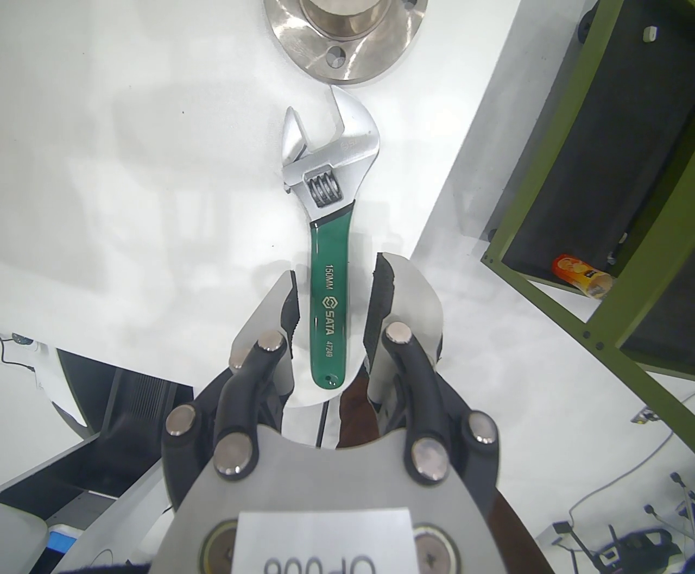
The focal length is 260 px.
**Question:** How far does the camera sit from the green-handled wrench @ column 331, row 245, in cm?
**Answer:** 11.9 centimeters or so.

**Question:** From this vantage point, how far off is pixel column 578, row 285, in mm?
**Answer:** It's about 582 millimeters away.

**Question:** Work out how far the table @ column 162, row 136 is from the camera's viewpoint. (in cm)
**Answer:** It's roughly 11.0 centimeters from the lens.

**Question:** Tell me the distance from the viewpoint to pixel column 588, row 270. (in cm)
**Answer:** 56.3 centimeters, roughly.

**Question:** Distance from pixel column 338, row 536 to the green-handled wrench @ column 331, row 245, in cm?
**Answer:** It's about 9.6 centimeters.

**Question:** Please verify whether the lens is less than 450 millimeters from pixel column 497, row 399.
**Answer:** No.

